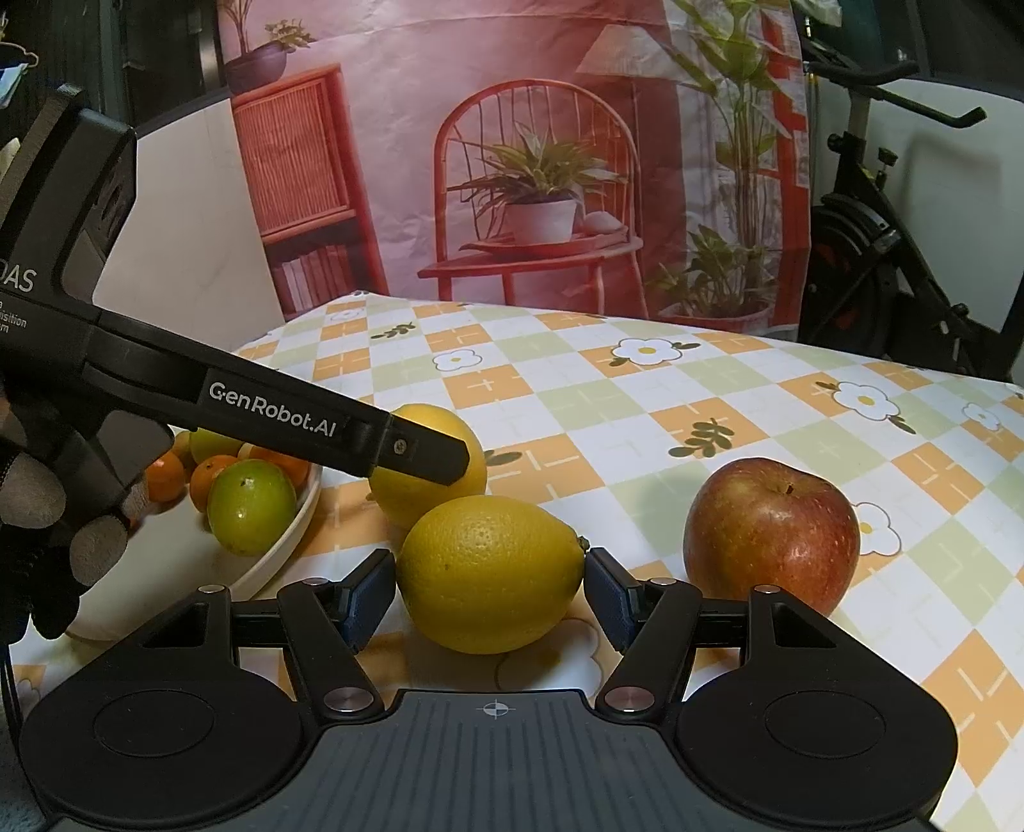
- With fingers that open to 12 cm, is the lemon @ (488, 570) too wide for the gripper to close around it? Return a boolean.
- false
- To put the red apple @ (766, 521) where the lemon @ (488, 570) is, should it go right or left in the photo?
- left
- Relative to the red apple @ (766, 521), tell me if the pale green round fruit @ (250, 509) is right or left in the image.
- left
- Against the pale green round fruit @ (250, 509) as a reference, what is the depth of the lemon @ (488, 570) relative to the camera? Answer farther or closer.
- closer
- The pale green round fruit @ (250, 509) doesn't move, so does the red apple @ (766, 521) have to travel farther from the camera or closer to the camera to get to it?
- farther
